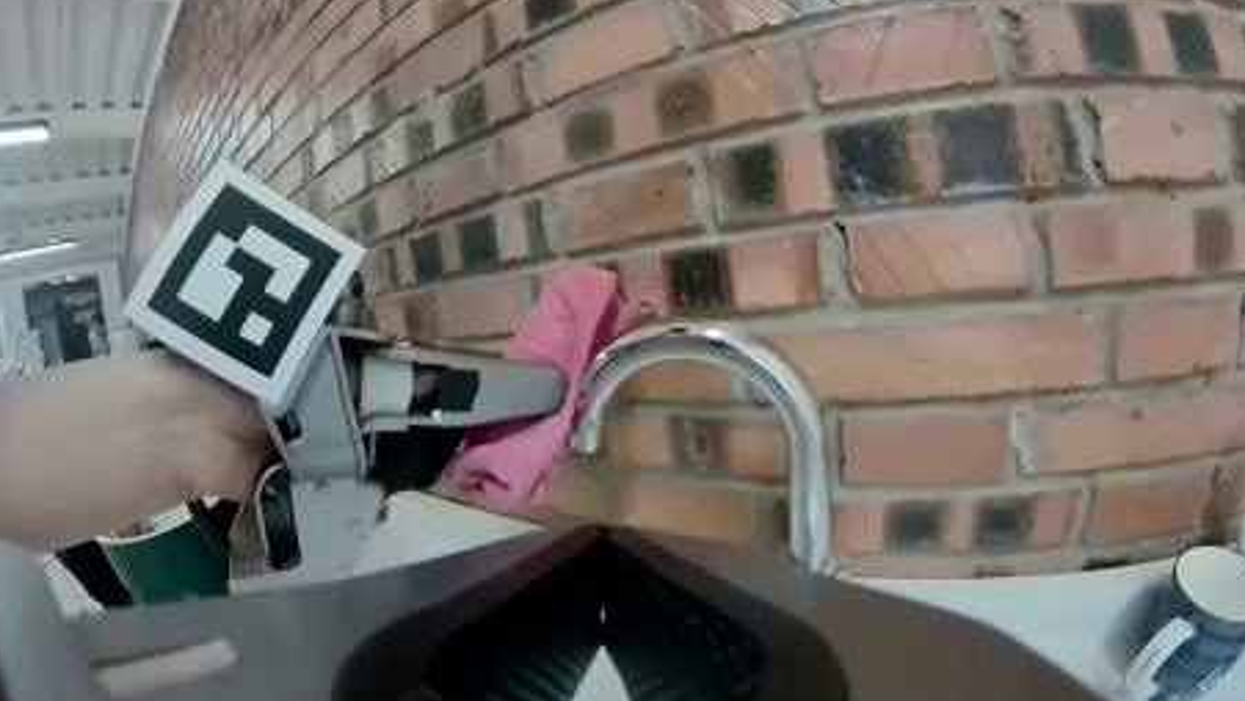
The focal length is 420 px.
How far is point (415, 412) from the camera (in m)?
0.169
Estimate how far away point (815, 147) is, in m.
0.226
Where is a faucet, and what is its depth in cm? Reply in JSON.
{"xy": [738, 360], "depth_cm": 19.3}
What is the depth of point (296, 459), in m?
0.123
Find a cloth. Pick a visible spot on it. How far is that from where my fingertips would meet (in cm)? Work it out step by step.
Where the fingertips would meet: pixel (576, 524), depth ~ 10.7 cm
Cloth: pixel (559, 340), depth ~ 22.9 cm
Forward = object depth - fingertip depth = 22.9 - 10.7 = 12.2 cm
Right of the fingertips ~ -1.7 cm
Down from the fingertips ~ -4.6 cm
Straight-line distance = sqrt(forward**2 + right**2 + down**2) = sqrt(12.2**2 + (-1.7)**2 + (-4.6)**2) = 13.1 cm
